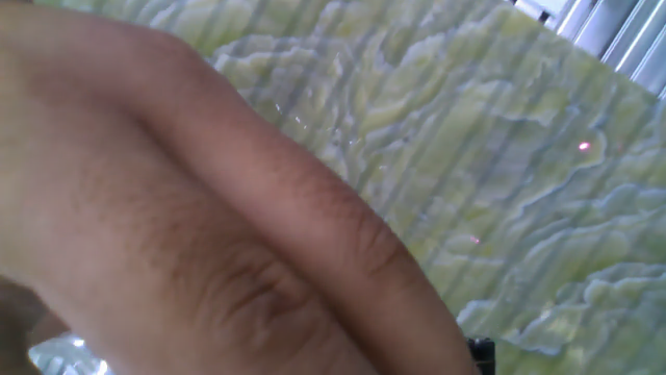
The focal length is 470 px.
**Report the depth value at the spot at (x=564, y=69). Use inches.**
About 20.9 in

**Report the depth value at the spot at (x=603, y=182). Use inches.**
About 21.5 in

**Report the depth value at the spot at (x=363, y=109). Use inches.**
About 21.2 in

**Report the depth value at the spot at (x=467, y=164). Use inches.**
About 21.5 in

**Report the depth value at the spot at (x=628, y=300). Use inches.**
About 22.2 in

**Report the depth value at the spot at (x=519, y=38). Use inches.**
About 20.8 in

